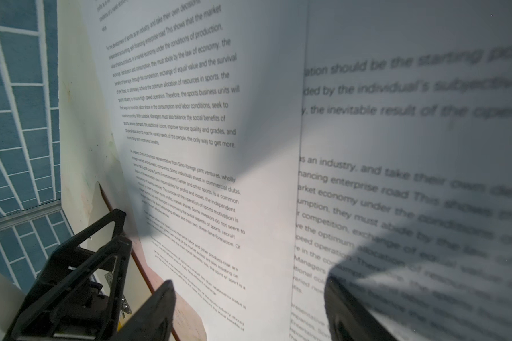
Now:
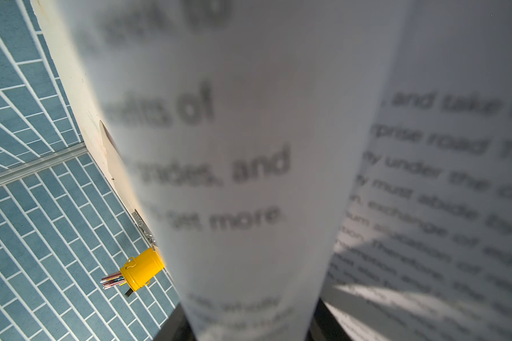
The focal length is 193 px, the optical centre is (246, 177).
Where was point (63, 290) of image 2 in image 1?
out of view
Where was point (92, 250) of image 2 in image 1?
hidden
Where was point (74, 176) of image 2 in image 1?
[39, 236]
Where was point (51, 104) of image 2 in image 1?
[40, 164]
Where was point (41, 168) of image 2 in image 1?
[2, 228]
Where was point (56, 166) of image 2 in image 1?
[20, 226]
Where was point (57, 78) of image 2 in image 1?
[56, 141]
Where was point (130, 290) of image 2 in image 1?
out of view
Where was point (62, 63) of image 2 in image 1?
[70, 133]
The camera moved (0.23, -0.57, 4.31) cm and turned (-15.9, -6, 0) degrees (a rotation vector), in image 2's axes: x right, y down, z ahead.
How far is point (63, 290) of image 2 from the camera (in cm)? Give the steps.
Same point in image 1: out of view, so can't triangulate
Depth by eye ~ 68.4 cm
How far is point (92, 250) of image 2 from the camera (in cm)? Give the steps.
Same point in image 1: hidden, so can't triangulate
Depth by eye ~ 74.5 cm
